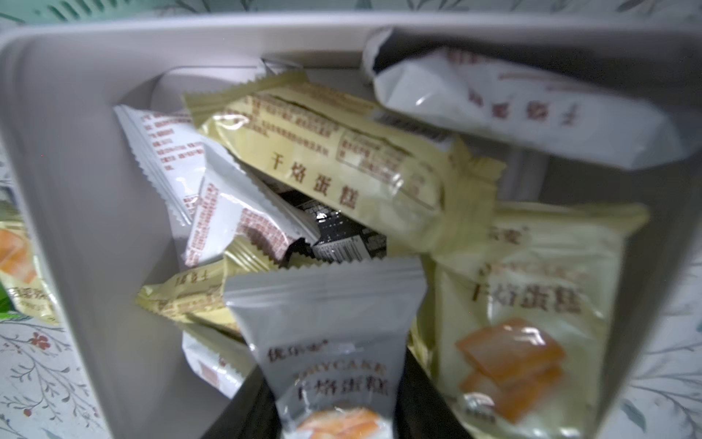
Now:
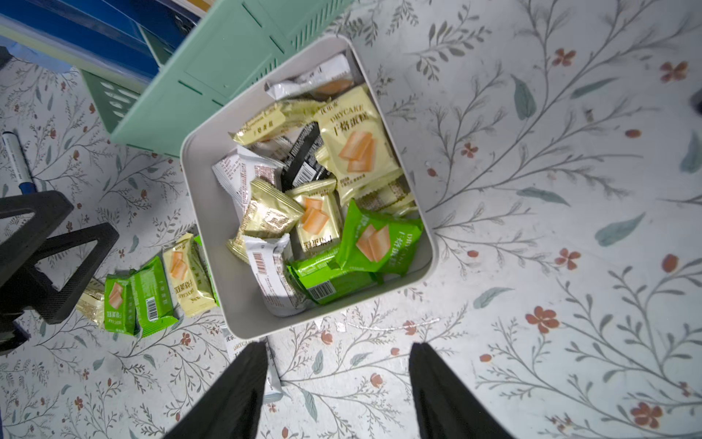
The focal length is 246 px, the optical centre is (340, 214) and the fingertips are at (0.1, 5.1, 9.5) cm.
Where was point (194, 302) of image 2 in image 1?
[51, 319]
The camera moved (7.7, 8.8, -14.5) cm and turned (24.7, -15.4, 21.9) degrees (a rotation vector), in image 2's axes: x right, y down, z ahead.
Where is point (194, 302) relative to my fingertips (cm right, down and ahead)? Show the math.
Same point in image 1: (51, 319)
Lens distortion: small
With the camera's turn undone = (51, 319) rotated by (-24.7, 15.4, -21.9) degrees = (175, 547)
Shift in y = 547 − 302 = 245 px
Pixels from centre = 547 − 214 = 333 px
Depth = (focal length × move down − pixels from centre × move ahead) ÷ shift = (246 × 8.8 − 333 × (-14.5)) ÷ 245 = (2164.8 − (-4828.5)) ÷ 245 = 6993.3 ÷ 245 = 28.5 cm
Right of the camera ≈ -16.9 cm
Down from the camera ≈ 9.5 cm
From the fingertips = (right, down, depth) − fingertips = (-16.9, 9.5, 28.5) − (0.1, 5.1, 9.5) = (-17.0, 4.4, 19.0) cm
Is that point where the fingertips would close? no
